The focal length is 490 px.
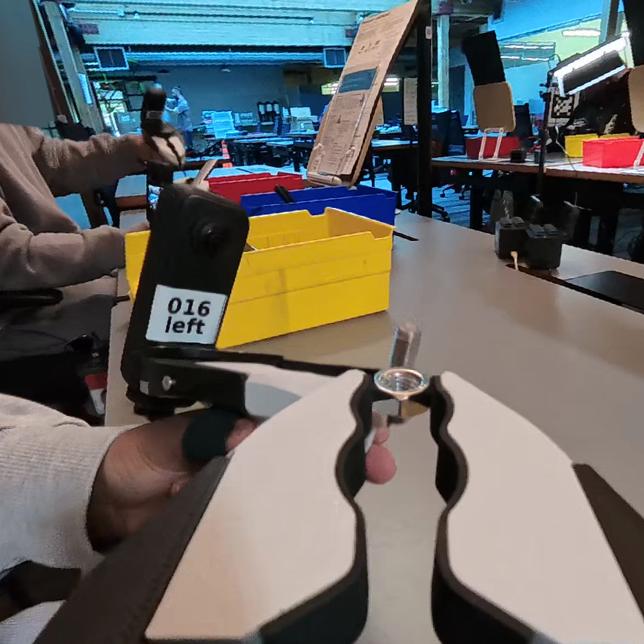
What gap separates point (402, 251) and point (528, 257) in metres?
0.26

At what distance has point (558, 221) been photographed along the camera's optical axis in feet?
2.50

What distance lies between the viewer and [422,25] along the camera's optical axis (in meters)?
1.63

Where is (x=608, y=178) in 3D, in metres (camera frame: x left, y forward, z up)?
(-1.128, 1.891, 0.552)

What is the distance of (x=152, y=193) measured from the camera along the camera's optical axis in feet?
4.06

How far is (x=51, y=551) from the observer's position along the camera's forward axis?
264mm

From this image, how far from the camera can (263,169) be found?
252.7 centimetres

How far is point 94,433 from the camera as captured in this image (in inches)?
10.85

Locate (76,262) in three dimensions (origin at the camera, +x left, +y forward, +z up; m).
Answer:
(0.442, 1.041, 0.094)

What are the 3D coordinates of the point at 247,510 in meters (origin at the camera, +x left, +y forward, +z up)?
(0.012, 0.082, -0.032)

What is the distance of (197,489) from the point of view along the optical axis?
0.09 meters

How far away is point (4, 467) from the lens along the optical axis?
27.1 centimetres

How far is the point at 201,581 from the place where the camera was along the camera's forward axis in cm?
7.0
